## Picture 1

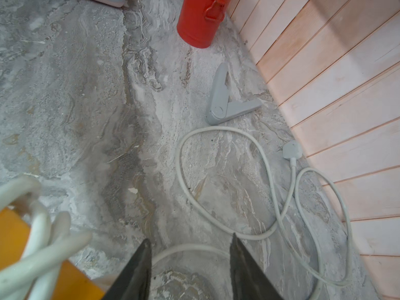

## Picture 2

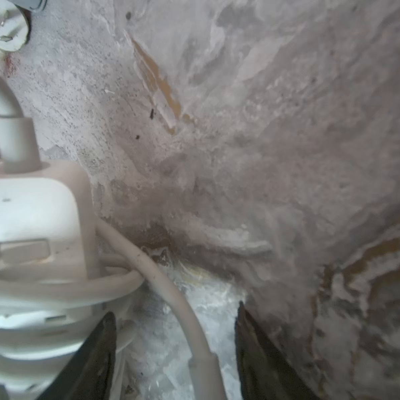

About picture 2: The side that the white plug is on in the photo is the left.
